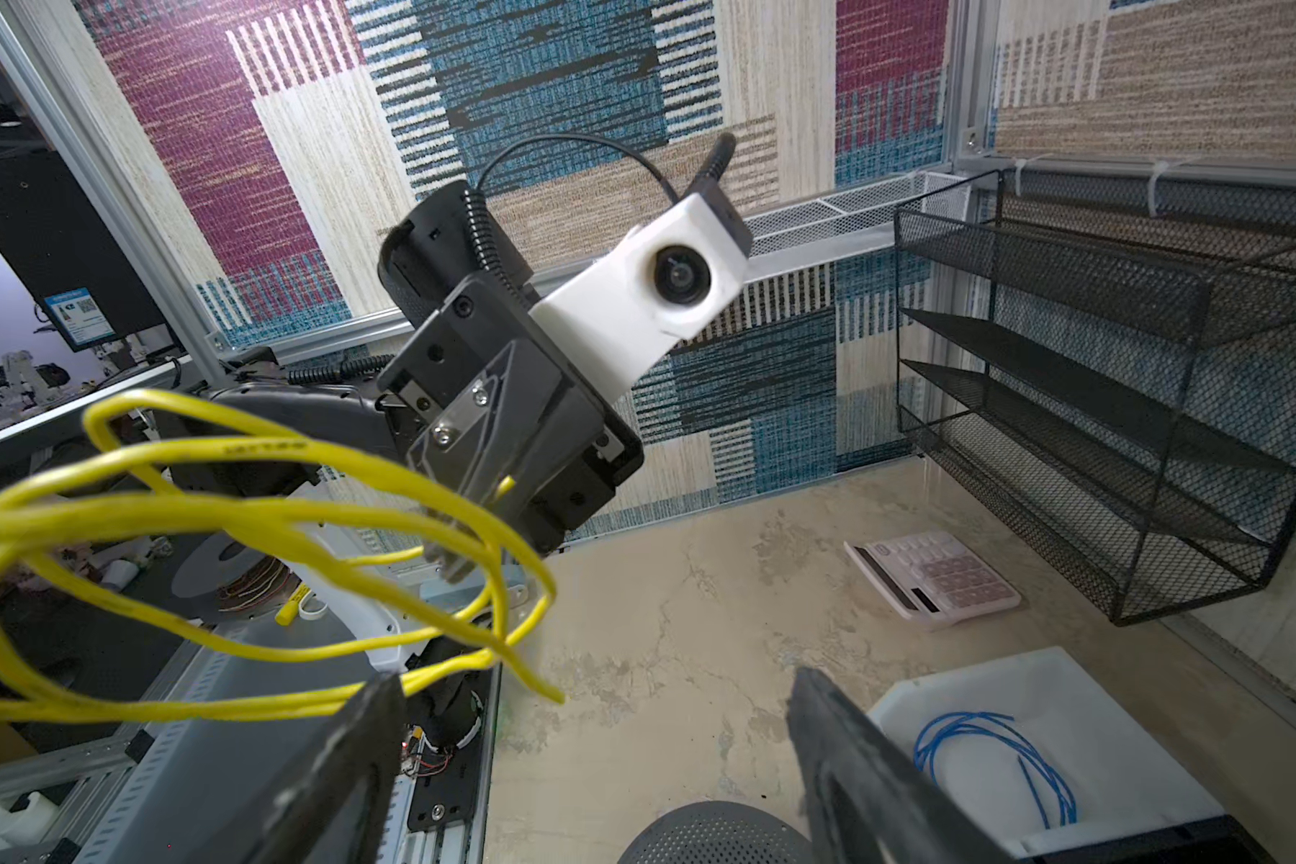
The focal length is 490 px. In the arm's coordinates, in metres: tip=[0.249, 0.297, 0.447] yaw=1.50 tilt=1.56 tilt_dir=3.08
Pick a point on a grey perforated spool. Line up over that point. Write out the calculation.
Grey perforated spool: pixel (708, 832)
Where the gripper would land: below the picture
Error right in the picture: about 0.009 m
Error up in the picture: about 0.139 m
Picture right, in the arm's axes = (cos(yaw), sin(yaw)) = (cos(1.50), sin(1.50)) = (0.071, 0.997)
Picture up, in the arm's axes = (-sin(yaw), cos(yaw)) = (-0.997, 0.071)
Move = error right * picture right + error up * picture up = 0.009 * (0.071, 0.997) + 0.139 * (-0.997, 0.071) = (-0.138, 0.019) m
Goal = tip + move = (0.249, 0.297) + (-0.138, 0.019) = (0.111, 0.316) m
Length of the move = sqrt((-0.138)^2 + 0.019^2) = 0.139 m
Lined up before the move (within 0.02 m)? 0.139 >= 0.02, so no
